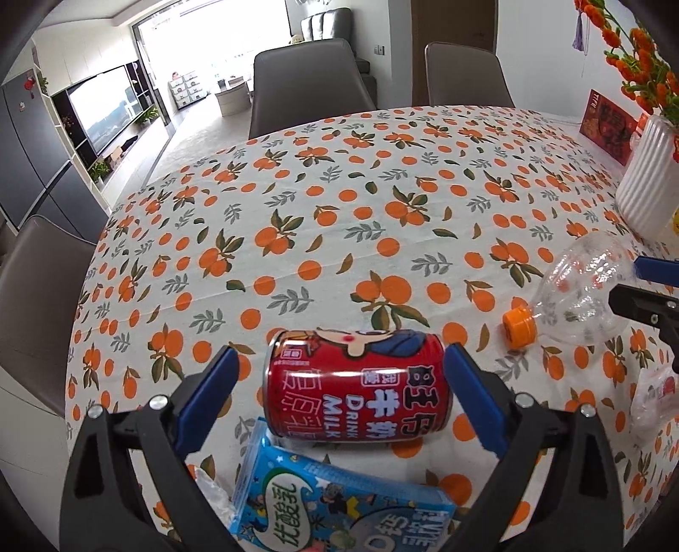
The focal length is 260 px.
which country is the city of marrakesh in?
morocco
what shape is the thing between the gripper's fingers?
it's a cylinder lying on its side.
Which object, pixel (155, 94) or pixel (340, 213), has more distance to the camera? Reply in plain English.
Pixel (155, 94) sits farther back.
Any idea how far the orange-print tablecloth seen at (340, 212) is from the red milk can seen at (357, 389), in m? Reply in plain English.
0.194m
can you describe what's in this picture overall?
a gripper with blue-padded fingers is over a dining table covered with a white cloth printed with oranges and leaves. a red milk drink can sits between the fingers, with a blue packet, a clear plastic bottle and a white vase of orange flowers also on the table. grey chairs and a bright living area with a tv are in the background.
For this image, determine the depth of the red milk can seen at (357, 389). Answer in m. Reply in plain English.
I'd say 0.109m.
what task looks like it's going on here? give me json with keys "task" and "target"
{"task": "picking up an item from the table", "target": "red milk drink can"}
